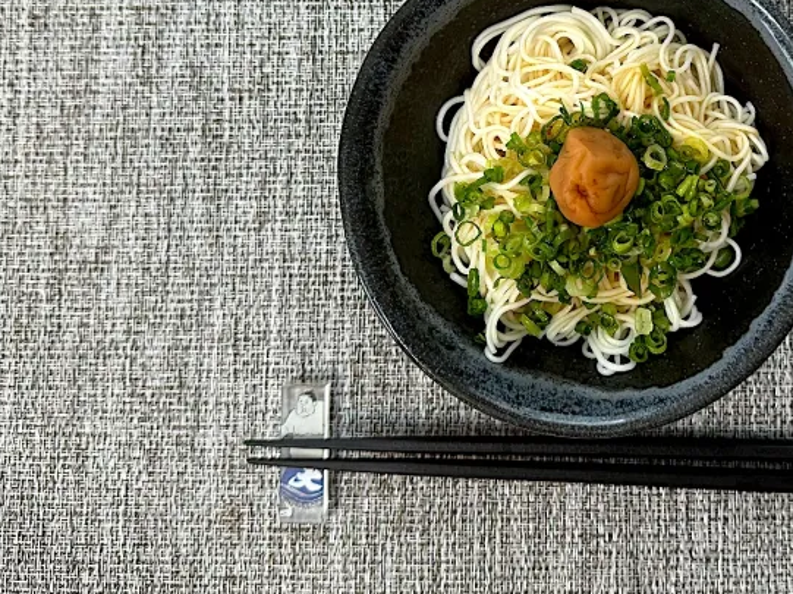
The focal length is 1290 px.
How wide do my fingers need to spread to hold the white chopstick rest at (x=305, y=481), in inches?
It's about 0.6 inches across.
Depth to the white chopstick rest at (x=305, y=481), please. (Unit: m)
That's 0.454 meters.
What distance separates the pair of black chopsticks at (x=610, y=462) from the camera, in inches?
Roughly 17.6 inches from the viewpoint.
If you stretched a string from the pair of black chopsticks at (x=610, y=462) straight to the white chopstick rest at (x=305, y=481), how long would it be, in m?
Somewhere around 0.107 meters.
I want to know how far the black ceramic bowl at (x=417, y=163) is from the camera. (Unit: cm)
Looks like 43.0 centimeters.
